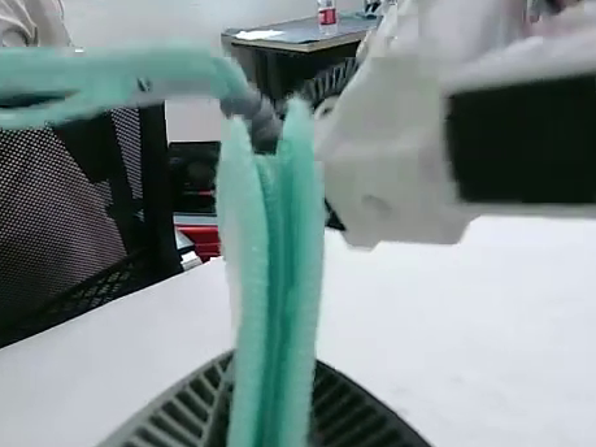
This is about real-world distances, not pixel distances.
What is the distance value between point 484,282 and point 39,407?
1.132 feet

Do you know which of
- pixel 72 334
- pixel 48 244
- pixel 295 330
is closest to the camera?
pixel 295 330

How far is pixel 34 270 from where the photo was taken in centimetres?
62.6

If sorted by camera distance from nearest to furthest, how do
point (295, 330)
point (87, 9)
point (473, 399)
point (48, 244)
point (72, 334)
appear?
point (295, 330)
point (473, 399)
point (72, 334)
point (48, 244)
point (87, 9)

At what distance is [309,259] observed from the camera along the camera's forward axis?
104 mm

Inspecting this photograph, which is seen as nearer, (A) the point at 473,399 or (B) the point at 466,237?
(A) the point at 473,399

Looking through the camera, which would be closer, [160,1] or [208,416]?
[208,416]

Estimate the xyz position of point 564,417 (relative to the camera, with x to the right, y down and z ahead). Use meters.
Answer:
(0.153, 0.112, 0.336)

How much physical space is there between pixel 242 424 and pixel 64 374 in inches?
14.62

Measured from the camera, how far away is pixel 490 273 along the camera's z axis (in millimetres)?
484

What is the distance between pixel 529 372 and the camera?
37.3cm

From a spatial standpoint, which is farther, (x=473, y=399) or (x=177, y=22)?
(x=177, y=22)

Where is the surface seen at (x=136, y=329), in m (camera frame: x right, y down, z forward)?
(-0.129, 0.085, 0.468)

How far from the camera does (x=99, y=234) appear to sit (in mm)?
675

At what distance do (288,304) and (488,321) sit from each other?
356mm

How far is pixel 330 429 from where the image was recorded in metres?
0.104

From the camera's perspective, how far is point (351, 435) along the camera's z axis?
10.1cm

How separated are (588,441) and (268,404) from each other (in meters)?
0.284

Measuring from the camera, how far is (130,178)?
0.674m

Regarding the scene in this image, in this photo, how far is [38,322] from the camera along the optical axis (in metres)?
0.653

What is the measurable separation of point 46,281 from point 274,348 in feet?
1.977

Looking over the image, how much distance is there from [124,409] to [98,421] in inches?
0.68

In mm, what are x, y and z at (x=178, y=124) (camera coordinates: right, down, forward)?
(-501, -415, 2471)
